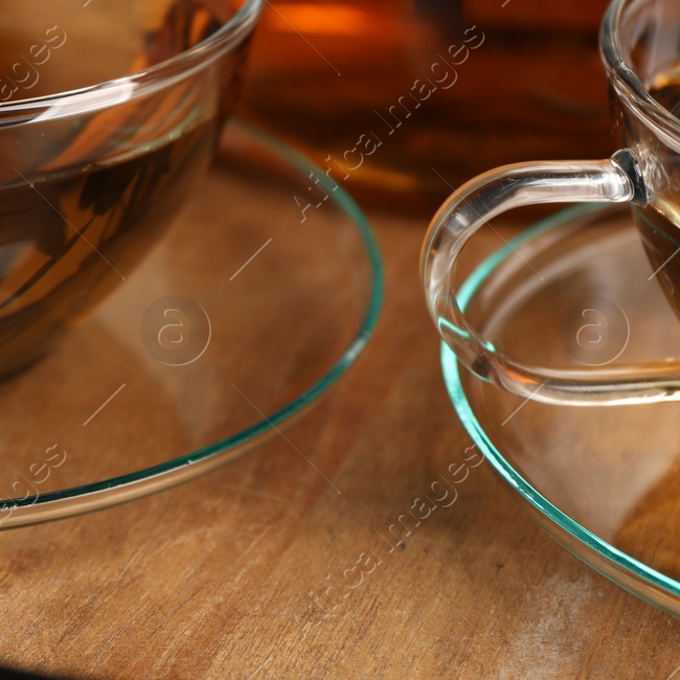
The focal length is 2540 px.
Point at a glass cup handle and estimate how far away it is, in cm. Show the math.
Pixel: (498, 361)
Opposite edges: (471, 180), (621, 401)
Size in the image = √((621 − 471)² + (401 − 180)²) = 267 px
Physical size ≈ 3.1 cm
Depth = focal length × physical size / size in the image = 2540 × 3.1 / 267 = 29.5 cm
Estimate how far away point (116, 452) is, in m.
0.31
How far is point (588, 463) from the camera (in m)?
0.31
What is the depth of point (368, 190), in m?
0.37
